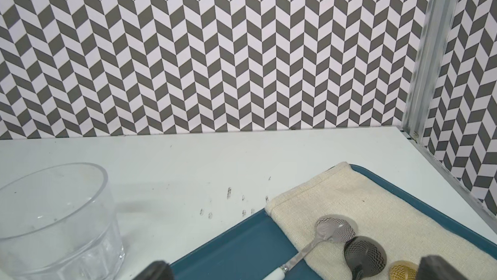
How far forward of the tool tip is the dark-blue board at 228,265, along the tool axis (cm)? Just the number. 9.9
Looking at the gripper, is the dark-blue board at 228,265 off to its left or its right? left
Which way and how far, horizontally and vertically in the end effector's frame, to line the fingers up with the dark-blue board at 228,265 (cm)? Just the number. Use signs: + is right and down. [-4.6, 14.2]
